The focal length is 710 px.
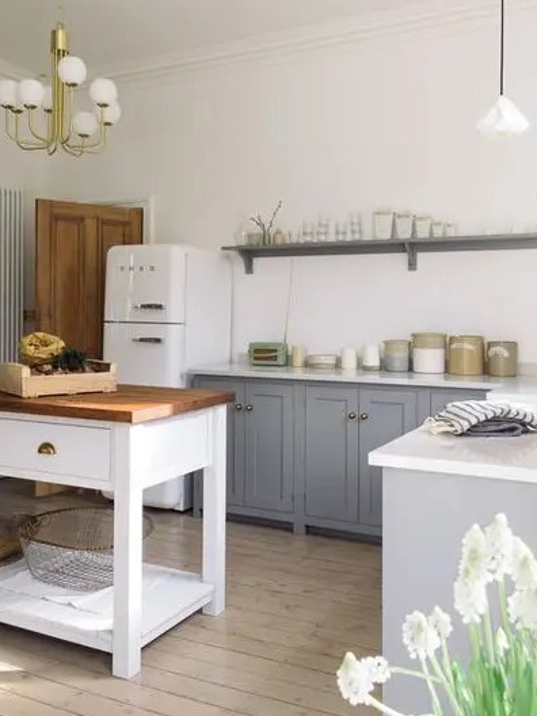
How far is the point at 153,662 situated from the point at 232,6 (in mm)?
3518

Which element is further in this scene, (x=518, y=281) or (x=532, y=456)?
(x=518, y=281)

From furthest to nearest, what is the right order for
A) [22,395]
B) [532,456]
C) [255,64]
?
[255,64]
[22,395]
[532,456]

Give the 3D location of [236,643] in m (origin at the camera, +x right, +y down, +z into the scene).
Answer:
(-0.12, 1.06, 2.72)

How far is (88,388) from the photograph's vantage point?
273 cm

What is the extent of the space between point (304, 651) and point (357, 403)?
1.51 meters

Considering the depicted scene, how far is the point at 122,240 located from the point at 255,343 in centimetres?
135

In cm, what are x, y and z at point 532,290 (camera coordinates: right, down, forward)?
(148, -38, 395)

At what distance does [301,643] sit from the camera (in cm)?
273

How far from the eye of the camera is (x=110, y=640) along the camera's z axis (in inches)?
97.7

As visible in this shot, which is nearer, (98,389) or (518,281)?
(98,389)

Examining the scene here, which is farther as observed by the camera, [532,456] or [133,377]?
[133,377]

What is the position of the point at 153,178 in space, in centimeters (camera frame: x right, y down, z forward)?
(-84, -131, 514)

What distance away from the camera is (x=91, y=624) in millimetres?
2539

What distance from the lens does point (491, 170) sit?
4.03 m

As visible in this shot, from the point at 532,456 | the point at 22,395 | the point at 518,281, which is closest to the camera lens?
the point at 532,456

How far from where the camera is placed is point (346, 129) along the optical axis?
175 inches

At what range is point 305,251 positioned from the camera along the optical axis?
4516 mm

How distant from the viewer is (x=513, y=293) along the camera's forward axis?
13.1ft

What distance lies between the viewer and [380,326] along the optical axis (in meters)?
4.37

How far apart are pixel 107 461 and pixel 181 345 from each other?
6.52 feet

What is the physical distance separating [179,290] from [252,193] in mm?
944

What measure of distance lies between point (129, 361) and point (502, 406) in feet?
9.19
